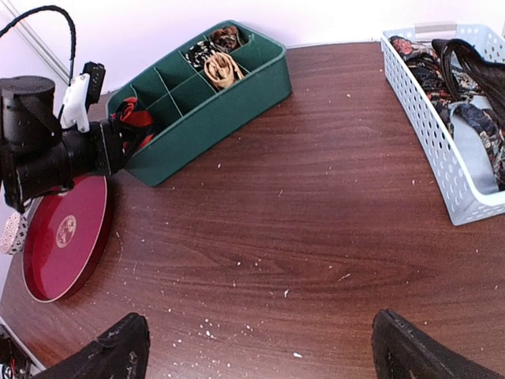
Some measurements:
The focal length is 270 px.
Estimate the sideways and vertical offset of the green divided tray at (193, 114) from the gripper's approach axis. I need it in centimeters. Left by 8.6 cm / up by 4.0 cm
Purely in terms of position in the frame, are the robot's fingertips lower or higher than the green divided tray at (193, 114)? Lower
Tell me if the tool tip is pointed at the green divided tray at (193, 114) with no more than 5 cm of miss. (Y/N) N
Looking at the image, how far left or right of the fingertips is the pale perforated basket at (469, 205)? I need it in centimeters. Right by 19.6 cm
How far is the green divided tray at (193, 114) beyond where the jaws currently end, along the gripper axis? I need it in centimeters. 29.3 cm
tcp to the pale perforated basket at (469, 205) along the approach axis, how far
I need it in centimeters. 10.9 cm
